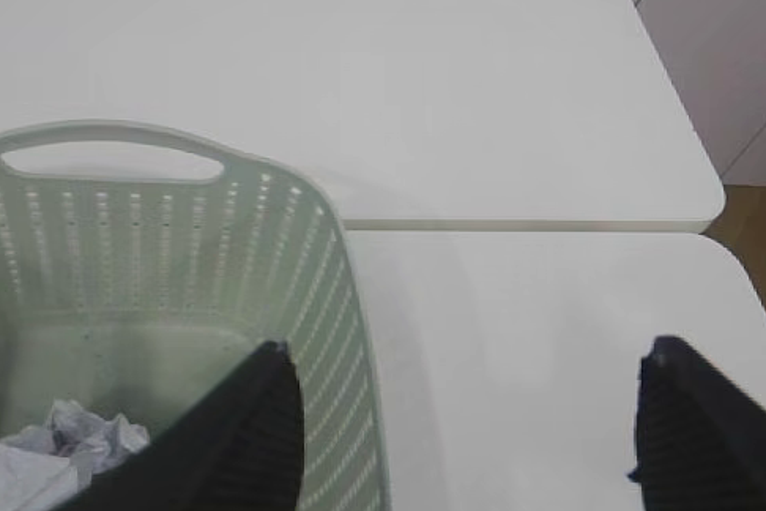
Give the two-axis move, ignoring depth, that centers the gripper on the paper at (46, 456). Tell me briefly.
I'd say 12.0 cm to the left and 8.7 cm down.

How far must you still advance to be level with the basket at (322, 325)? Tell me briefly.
Approximately 14.2 cm.

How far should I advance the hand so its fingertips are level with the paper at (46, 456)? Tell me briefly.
7.7 cm along the approach axis.

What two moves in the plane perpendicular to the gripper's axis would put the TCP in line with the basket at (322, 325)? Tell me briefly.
Shift 5.1 cm to the left and 8.7 cm down.

